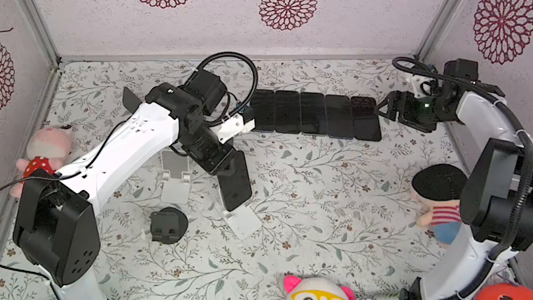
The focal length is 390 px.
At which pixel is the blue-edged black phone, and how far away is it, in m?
(339, 114), 1.104 m
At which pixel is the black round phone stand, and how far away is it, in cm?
(170, 225), 85.1 cm
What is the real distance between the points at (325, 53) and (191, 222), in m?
0.701
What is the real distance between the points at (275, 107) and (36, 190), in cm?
75.3
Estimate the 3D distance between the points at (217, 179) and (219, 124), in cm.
13.1
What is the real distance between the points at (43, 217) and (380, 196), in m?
0.764
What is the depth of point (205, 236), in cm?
88.4
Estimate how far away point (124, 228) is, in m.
0.895
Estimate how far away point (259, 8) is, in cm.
115.5
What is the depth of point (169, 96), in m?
0.603
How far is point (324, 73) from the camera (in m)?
1.210
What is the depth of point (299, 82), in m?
1.182
